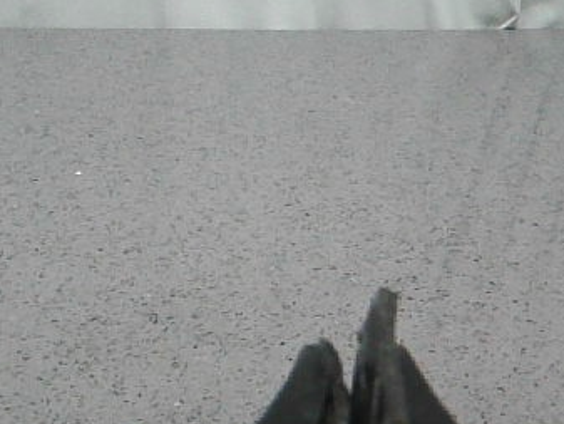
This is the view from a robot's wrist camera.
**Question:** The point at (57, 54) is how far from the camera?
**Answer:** It's 72.0cm away.

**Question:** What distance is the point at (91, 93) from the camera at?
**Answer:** Somewhere near 65.2cm.

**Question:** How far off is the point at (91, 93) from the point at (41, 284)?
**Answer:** 24.8cm

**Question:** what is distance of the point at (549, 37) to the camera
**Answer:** Maybe 78.3cm.

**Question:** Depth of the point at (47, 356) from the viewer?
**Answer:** That's 39.3cm.

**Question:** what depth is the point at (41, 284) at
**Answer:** Maybe 44.1cm.

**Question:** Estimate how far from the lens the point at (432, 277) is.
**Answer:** It's 44.3cm away.

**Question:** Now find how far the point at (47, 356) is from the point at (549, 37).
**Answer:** Around 58.6cm, point to point.

